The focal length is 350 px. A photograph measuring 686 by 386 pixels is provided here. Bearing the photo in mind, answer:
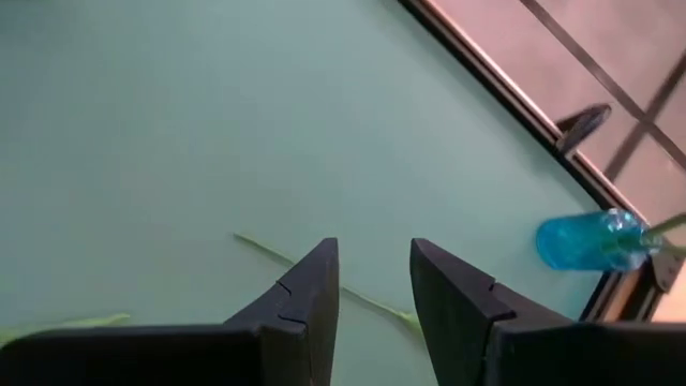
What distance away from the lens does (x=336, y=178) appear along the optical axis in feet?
1.25

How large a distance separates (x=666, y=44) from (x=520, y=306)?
8.321ft

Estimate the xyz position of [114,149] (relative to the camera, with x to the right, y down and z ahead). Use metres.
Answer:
(-0.228, -0.042, 0.333)

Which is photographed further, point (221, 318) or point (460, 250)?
point (460, 250)

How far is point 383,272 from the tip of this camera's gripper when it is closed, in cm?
27.2

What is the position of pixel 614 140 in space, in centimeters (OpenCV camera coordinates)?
(125.5, -24.5, 163.2)

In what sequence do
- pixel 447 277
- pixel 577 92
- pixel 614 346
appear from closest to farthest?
pixel 614 346 < pixel 447 277 < pixel 577 92

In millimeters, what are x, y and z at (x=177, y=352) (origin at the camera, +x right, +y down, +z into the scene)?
(-17, 16, 34)

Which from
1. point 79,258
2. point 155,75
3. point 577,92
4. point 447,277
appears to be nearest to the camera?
point 447,277

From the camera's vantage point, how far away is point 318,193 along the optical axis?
1.221 feet

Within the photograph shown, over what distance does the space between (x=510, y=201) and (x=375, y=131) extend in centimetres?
18.7

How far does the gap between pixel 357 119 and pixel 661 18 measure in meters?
2.37

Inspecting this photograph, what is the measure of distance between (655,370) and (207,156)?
367mm

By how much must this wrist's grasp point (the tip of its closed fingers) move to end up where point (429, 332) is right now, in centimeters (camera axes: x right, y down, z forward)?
(1.0, 1.7, -2.1)

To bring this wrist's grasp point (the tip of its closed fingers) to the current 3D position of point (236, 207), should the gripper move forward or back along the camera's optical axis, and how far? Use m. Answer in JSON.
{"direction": "forward", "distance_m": 0.241}

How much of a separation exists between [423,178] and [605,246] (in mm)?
197

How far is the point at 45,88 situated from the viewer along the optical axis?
32.8 centimetres

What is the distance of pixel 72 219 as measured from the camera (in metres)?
0.32

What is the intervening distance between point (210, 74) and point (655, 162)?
6.820 feet

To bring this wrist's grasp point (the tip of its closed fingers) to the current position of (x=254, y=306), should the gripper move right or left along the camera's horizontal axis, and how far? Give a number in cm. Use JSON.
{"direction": "left", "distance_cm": 2.8}

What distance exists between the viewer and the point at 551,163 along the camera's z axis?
44.7 cm

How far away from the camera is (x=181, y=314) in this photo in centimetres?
32.0

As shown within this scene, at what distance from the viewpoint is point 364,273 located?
366 mm

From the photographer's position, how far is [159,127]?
347 millimetres

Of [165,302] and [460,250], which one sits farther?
[460,250]

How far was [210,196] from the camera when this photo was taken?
0.35 metres

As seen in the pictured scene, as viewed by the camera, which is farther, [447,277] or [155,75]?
[155,75]
